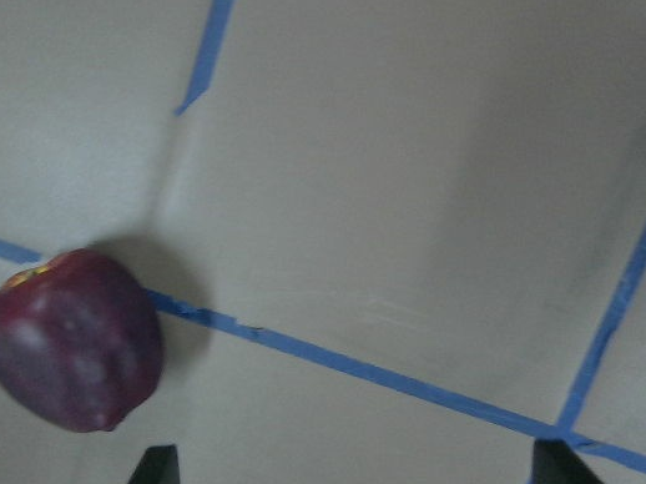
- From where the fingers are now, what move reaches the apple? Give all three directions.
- 4.7 in left / 0.2 in up / 4.1 in forward.
